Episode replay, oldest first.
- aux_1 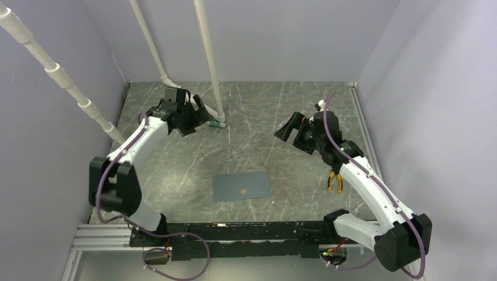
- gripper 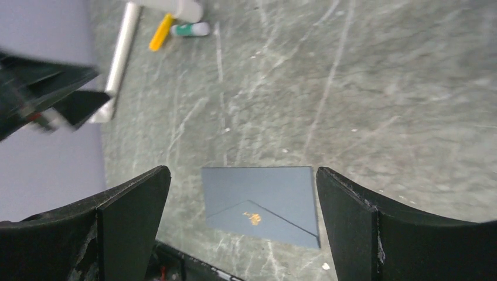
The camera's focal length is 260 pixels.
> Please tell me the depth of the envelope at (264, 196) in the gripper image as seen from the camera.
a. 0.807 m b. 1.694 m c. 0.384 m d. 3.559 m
c
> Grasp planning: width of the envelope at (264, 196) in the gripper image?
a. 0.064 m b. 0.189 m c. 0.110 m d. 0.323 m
c
